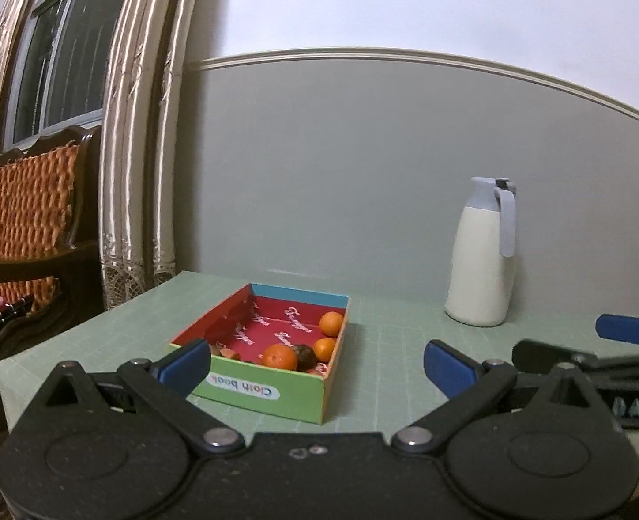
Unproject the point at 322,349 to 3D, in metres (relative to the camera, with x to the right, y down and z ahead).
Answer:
(0.004, 0.110, 0.398)

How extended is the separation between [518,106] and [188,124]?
0.798m

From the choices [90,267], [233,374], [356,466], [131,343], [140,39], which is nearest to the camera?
[356,466]

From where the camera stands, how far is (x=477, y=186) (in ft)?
1.700

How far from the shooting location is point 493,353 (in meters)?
0.442

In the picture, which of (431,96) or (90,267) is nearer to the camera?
(431,96)

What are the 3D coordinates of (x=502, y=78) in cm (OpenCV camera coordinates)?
(41.2, -41.0, 57.6)

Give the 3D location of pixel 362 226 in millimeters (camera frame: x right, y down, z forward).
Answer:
(92, -72, 706)

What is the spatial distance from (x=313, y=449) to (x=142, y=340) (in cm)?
43.9

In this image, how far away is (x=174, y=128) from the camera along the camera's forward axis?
2.257 ft

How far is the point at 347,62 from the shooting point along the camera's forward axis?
2.117 ft

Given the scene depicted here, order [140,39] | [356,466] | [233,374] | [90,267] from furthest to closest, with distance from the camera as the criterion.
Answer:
[90,267] > [140,39] > [233,374] > [356,466]

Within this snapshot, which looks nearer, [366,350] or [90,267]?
[366,350]

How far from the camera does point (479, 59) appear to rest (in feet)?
1.903

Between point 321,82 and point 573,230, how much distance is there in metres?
0.675

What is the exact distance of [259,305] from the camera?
526 millimetres

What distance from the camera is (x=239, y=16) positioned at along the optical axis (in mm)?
691

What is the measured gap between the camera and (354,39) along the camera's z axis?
64.9cm

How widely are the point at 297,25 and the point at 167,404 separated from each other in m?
0.862

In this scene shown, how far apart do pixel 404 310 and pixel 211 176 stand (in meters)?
0.543

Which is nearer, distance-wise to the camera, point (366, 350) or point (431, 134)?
point (366, 350)

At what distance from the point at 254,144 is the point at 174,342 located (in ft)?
1.772

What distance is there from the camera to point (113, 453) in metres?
0.046
